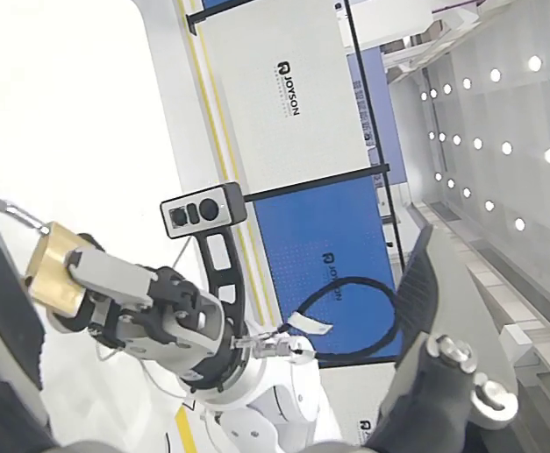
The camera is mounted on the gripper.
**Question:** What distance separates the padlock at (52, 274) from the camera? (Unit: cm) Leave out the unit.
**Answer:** 21.8

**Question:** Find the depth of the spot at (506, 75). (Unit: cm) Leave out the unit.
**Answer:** 713.5

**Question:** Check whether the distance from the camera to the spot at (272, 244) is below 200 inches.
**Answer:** Yes

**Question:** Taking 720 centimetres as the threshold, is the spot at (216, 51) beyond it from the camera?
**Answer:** No

